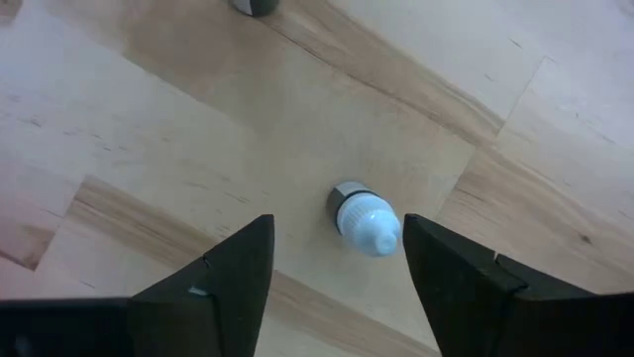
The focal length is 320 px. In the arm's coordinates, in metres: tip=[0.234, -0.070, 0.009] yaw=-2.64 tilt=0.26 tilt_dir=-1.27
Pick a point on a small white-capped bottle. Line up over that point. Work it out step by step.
Small white-capped bottle: pixel (363, 217)
Spot straight below the gripper: (347, 234)
Error right in the image ≈ 0.003 m
Error up in the image ≈ 0.009 m
Image right, in the arm's axes = (cos(yaw), sin(yaw)) = (cos(-2.64), sin(-2.64)) = (-0.877, -0.481)
Image up, in the arm's axes = (-sin(yaw), cos(yaw)) = (0.481, -0.877)
Move = error right × image right + error up × image up = 0.003 × (-0.877, -0.481) + 0.009 × (0.481, -0.877) = (0.002, -0.009) m
New position = tip + move = (0.234, -0.070) + (0.002, -0.009) = (0.236, -0.079) m
Length of the move = √(0.002² + (-0.009)²) = 0.009 m
Lined up to begin with (within 0.02 m)? 0.009 < 0.02, so yes
